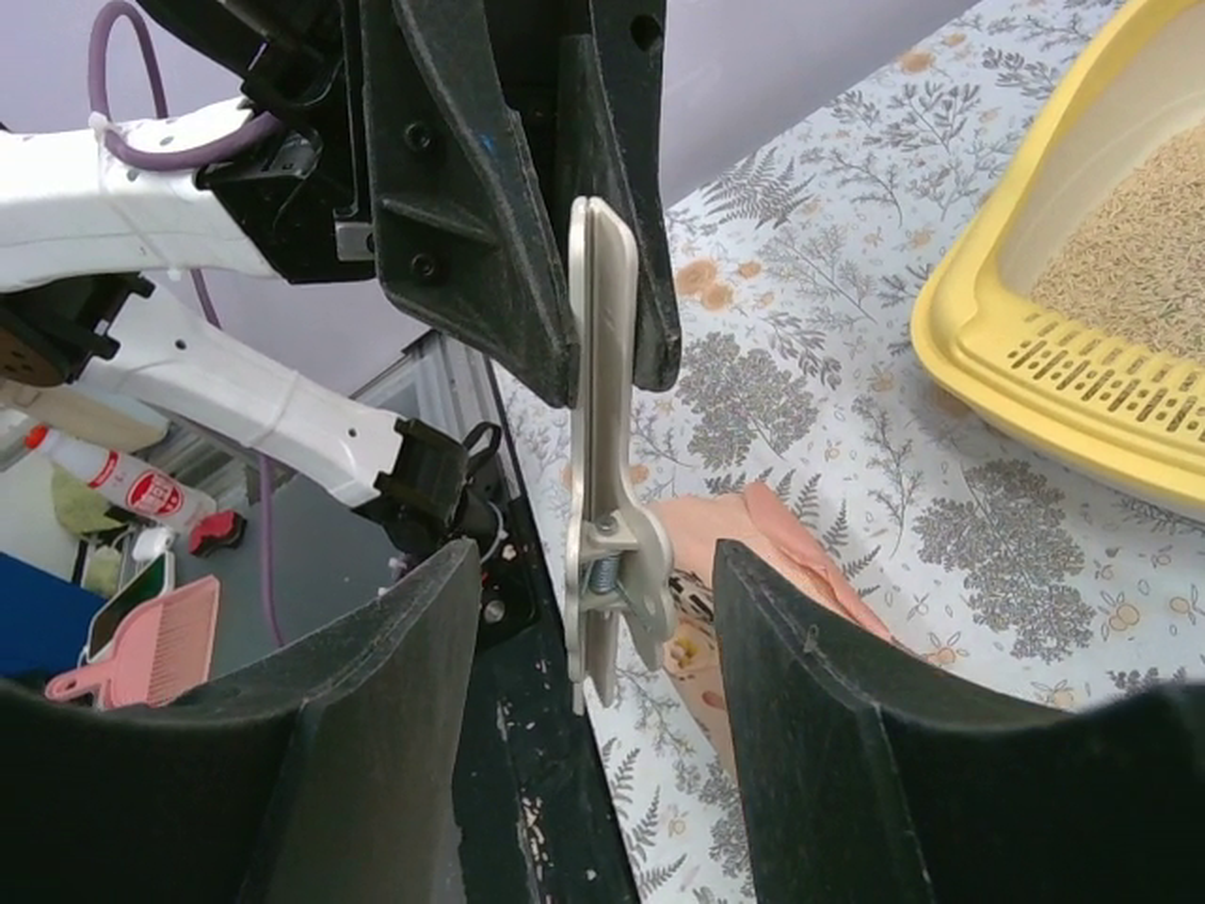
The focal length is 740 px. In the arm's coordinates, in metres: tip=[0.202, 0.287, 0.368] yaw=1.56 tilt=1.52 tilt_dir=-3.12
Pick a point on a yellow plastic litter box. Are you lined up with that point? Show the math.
Yellow plastic litter box: at (1115, 409)
Spot straight below the gripper: (624, 581)
Offset right in the image ~ 0.159 m
Offset up in the image ~ 0.171 m
Image right, in the arm's axes = (cos(yaw), sin(yaw)) = (cos(1.56), sin(1.56)) = (0.011, 1.000)
Image up, in the arm's axes = (-sin(yaw), cos(yaw)) = (-1.000, 0.011)
Move = offset right * image right + offset up * image up = 0.159 * (0.011, 1.000) + 0.171 * (-1.000, 0.011) = (-0.169, 0.161) m
New position = tip + move = (0.202, 0.287) + (-0.169, 0.161) = (0.033, 0.448) m
Length of the move = sqrt((-0.169)**2 + 0.161**2) = 0.233 m
Lined up (within 0.02 m)? 0.233 >= 0.02, so no
